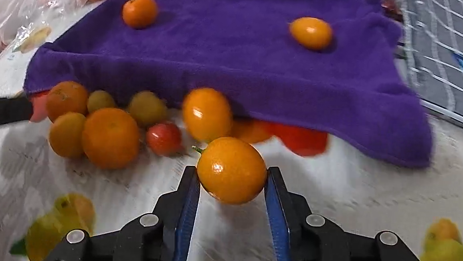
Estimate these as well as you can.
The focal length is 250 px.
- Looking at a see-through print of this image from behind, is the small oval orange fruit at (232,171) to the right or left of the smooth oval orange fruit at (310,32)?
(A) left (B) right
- B
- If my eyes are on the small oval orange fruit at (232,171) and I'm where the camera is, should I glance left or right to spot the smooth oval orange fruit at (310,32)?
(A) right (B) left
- A
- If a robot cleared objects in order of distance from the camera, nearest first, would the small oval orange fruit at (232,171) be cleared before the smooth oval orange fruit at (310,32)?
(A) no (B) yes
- B
